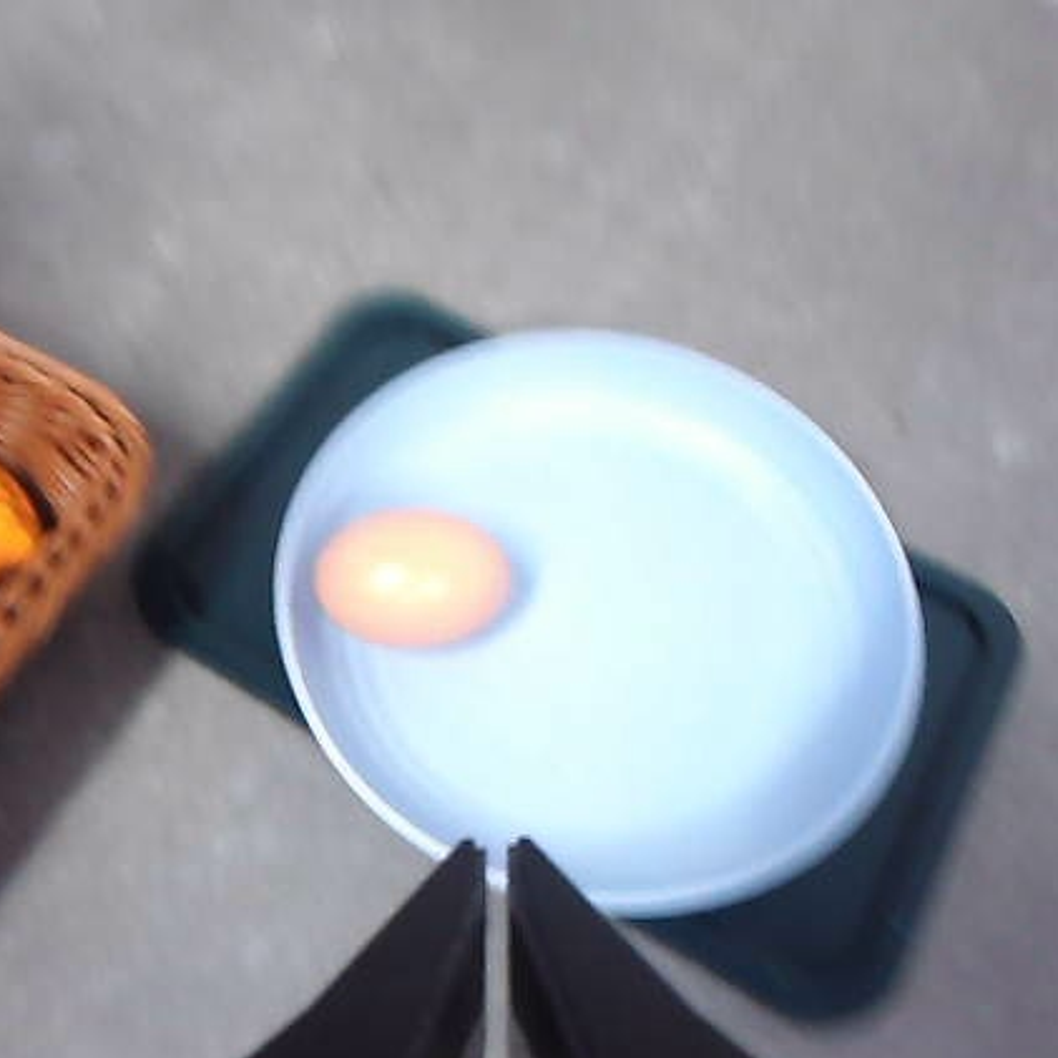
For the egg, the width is 6.0cm.
